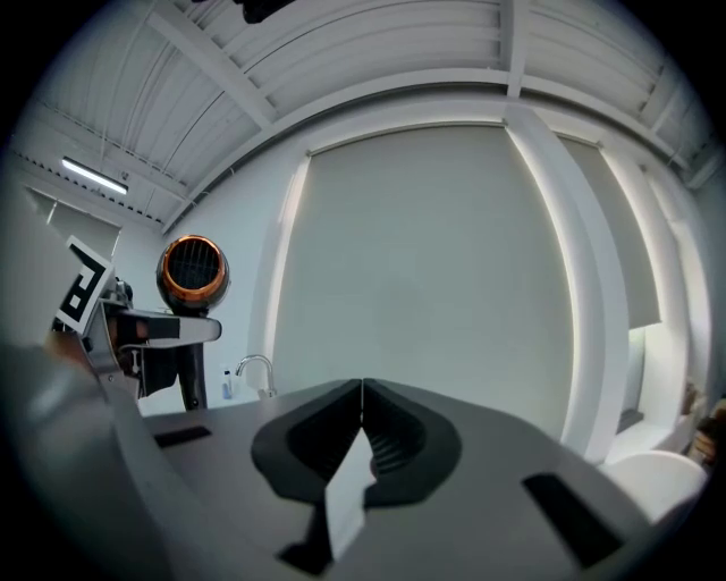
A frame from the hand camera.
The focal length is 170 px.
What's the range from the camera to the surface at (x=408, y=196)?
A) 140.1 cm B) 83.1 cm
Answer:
B
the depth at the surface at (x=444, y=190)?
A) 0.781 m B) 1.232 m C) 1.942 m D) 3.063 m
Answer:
A
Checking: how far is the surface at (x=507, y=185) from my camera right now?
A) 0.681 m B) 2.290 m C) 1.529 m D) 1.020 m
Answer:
A
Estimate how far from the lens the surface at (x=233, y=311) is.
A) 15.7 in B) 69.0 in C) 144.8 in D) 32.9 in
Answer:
D
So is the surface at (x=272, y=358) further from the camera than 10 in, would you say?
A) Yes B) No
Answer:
A
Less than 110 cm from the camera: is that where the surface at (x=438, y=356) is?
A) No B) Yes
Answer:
B
